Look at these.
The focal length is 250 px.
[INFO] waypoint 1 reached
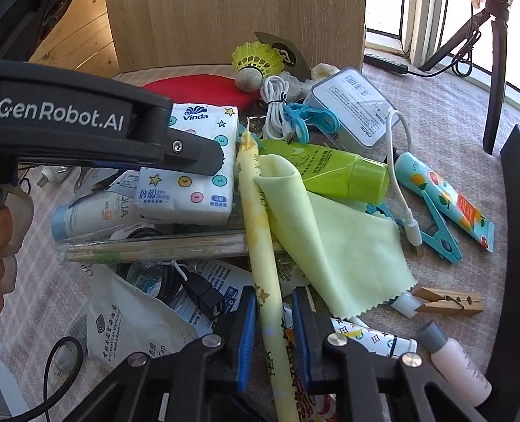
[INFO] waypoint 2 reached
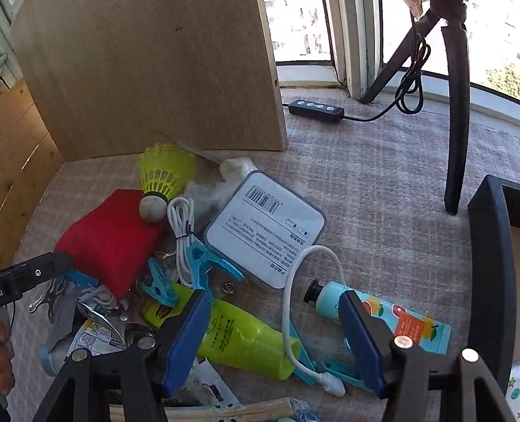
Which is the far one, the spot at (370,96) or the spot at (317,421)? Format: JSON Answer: {"value": "spot at (370,96)"}
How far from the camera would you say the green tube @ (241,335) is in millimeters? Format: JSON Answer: {"value_mm": 131}
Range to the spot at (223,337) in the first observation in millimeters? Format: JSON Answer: {"value_mm": 77}
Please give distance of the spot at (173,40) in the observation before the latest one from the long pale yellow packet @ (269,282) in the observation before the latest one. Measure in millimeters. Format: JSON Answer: {"value_mm": 450}
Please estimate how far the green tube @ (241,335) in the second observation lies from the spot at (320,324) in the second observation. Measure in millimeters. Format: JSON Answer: {"value_mm": 59}
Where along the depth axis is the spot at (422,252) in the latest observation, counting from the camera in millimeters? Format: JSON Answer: {"value_mm": 162}
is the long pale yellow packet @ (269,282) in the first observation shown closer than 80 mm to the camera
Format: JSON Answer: {"value": false}
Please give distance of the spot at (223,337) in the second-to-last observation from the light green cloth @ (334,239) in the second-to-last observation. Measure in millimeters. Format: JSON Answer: {"value_mm": 85}
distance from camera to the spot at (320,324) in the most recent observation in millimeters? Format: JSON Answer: {"value_mm": 157}
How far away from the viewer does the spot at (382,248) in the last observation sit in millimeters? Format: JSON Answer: {"value_mm": 174}
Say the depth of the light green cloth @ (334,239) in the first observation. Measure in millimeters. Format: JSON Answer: {"value_mm": 136}
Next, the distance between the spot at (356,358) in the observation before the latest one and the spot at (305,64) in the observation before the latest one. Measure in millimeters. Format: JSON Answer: {"value_mm": 272}
